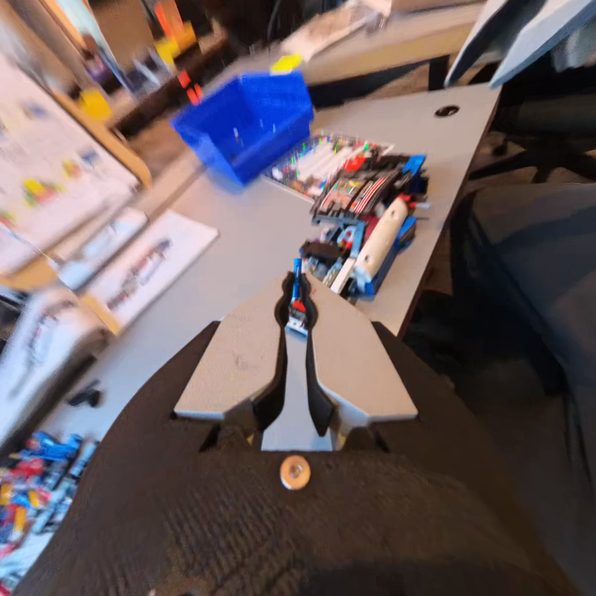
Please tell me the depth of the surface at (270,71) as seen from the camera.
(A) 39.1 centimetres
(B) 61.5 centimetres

B

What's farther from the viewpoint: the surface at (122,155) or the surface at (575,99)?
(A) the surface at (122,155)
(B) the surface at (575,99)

B

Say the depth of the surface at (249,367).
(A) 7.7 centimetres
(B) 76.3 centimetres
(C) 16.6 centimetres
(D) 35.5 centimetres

A

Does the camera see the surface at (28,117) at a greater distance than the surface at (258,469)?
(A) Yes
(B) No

A

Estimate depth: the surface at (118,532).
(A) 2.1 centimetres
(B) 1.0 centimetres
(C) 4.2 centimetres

C

